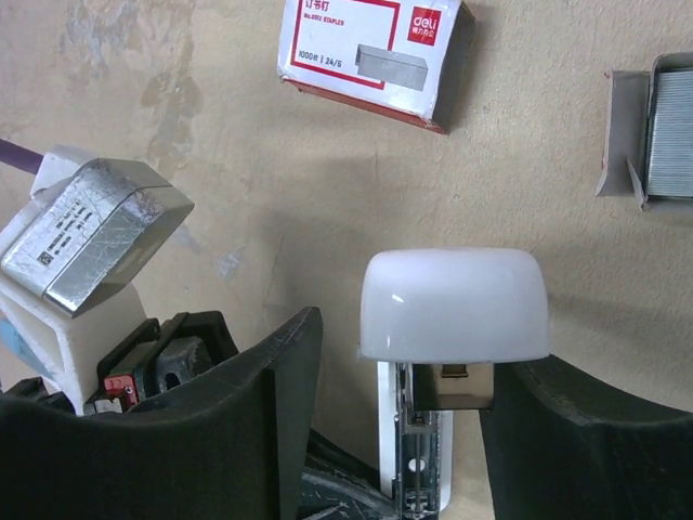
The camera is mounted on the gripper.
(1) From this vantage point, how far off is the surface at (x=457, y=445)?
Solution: I'd say 0.191 metres.
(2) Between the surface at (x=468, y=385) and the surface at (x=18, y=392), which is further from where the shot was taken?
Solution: The surface at (x=18, y=392) is further away.
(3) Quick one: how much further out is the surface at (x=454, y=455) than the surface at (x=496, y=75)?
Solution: Roughly 0.043 metres farther from the camera.
